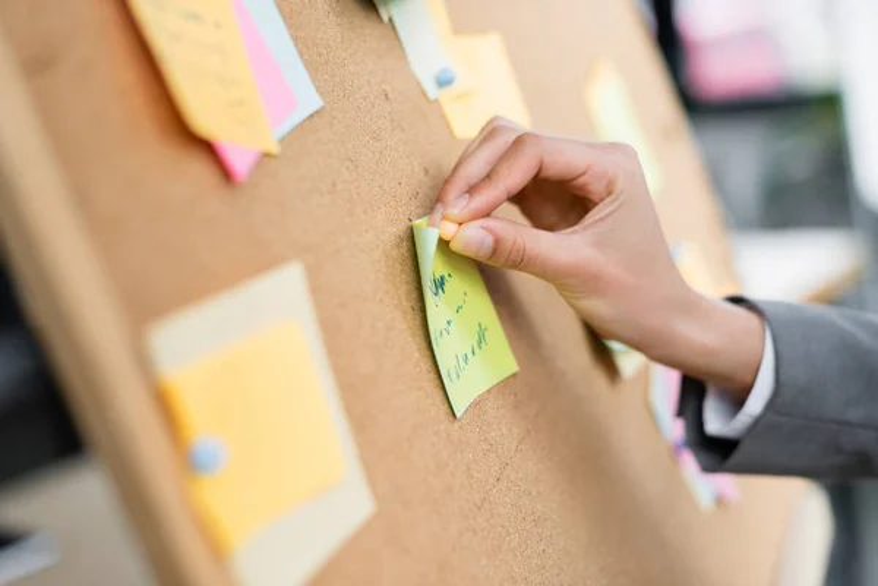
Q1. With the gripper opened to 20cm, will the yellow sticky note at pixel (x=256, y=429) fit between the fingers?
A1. yes

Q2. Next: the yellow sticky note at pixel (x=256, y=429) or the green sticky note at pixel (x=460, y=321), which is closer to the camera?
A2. the yellow sticky note

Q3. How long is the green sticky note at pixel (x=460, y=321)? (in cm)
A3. 7.9cm

